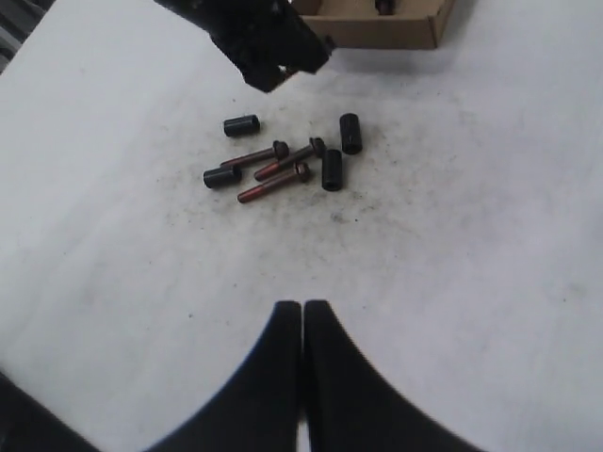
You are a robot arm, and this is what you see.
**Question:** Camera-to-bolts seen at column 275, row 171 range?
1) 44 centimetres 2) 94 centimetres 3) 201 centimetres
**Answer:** 1)

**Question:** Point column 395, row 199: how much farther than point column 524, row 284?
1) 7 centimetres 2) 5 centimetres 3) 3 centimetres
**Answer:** 1)

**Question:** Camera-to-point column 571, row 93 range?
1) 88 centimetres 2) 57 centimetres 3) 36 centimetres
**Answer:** 3)

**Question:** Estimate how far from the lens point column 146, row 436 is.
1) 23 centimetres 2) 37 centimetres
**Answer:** 2)

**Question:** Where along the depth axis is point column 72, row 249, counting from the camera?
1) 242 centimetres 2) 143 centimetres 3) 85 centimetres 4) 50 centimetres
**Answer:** 4)

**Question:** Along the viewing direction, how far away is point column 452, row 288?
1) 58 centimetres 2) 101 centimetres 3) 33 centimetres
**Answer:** 3)

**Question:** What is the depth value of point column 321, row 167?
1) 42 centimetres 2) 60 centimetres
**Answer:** 1)

